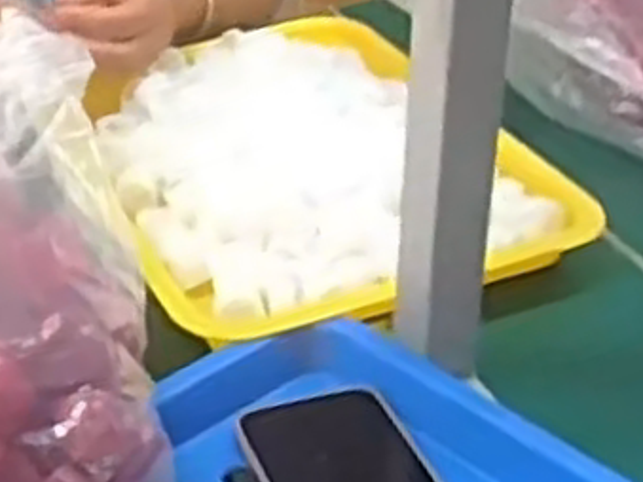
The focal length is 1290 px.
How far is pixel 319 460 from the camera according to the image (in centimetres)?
74.9

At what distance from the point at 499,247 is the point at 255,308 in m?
0.146

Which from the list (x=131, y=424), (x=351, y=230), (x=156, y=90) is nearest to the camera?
(x=131, y=424)

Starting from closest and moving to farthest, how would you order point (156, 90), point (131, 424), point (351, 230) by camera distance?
1. point (131, 424)
2. point (351, 230)
3. point (156, 90)

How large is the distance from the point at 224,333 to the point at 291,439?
102 mm

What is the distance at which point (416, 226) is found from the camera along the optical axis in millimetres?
631

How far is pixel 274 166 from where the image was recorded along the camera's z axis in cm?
79.7

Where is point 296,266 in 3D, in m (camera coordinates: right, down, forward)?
(-0.014, 0.014, 0.720)

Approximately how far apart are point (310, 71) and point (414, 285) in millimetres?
248

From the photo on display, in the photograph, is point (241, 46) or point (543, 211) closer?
point (543, 211)

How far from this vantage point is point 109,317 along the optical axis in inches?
23.98

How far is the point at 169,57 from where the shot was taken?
0.892 metres

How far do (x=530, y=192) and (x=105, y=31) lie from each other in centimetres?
28.6

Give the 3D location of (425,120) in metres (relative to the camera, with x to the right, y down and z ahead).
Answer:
(0.046, -0.054, 0.598)

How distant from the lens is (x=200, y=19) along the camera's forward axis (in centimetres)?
96.4

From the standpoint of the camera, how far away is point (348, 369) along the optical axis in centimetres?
65.1

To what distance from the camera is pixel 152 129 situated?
32.67 inches

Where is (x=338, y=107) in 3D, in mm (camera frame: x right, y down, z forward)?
(9, -84, 821)

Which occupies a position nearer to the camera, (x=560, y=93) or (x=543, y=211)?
(x=543, y=211)

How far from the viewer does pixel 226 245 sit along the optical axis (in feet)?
2.409

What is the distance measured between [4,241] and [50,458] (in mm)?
153

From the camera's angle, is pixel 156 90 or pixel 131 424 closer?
pixel 131 424

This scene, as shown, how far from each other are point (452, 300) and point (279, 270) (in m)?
0.116
